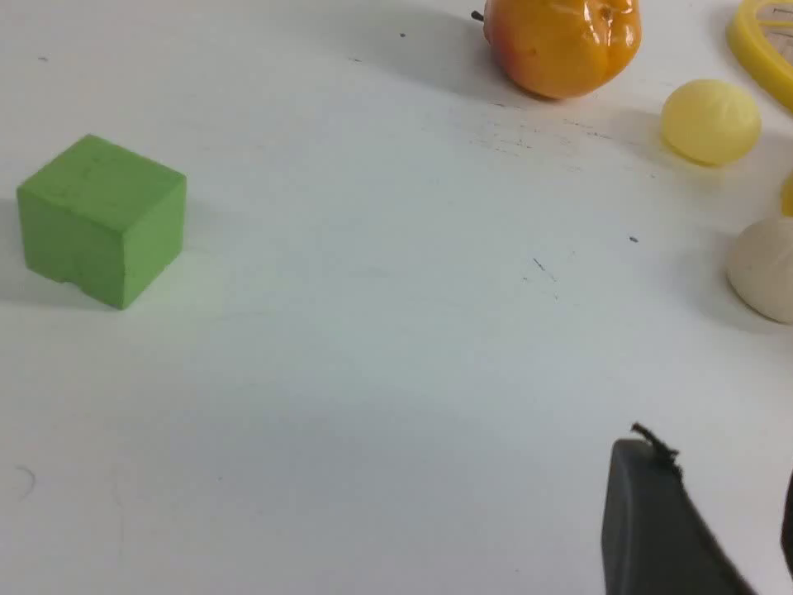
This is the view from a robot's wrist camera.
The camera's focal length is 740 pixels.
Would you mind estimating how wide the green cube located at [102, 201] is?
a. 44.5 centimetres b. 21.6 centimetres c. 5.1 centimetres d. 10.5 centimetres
c.
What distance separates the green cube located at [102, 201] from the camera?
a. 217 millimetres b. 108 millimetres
a.
